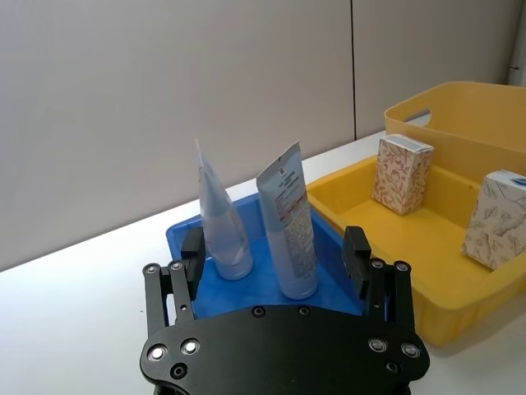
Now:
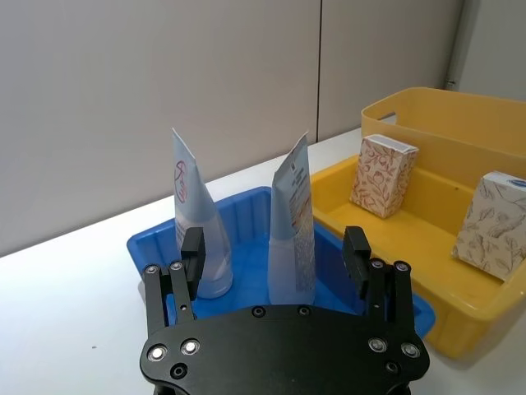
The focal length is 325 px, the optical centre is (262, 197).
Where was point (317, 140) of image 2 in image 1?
[356, 138]
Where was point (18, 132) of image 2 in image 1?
[92, 145]
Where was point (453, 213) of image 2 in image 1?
[469, 211]
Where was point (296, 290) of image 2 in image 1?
[295, 276]
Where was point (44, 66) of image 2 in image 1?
[109, 93]
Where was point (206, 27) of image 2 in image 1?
[237, 46]
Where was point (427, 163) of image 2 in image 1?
[444, 161]
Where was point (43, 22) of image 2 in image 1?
[107, 61]
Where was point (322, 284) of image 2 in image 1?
[328, 273]
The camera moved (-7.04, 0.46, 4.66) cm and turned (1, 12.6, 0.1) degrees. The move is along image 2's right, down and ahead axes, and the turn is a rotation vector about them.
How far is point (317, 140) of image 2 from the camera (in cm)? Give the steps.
In image 1: (356, 138)
Lens distortion: small
With the camera's turn undone = (356, 138) rotated by (-1, -12.6, -0.1) degrees = (282, 146)
Shift in x = 282 - 317 = -35 px
Pixels from centre = 282 - 262 = 20 px
Depth = (focal length * move right - pixels from centre * move ahead) / shift = (325 * (-7.04) - 20 * 4.66) / (-35) = (-2288 - 93.2) / (-35) = -2381.2 / (-35) = 68.0 cm
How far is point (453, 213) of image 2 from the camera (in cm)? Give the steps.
In image 1: (469, 211)
Lens distortion: small
With the camera's turn undone = (469, 211) rotated by (-1, -12.6, -0.1) degrees = (380, 215)
Shift in x = 380 - 453 = -73 px
Pixels from centre = 380 - 262 = 118 px
Depth = (focal length * move right - pixels from centre * move ahead) / shift = (325 * (-7.04) - 118 * 4.66) / (-73) = (-2288 - 549.88) / (-73) = -2837.88 / (-73) = 38.9 cm
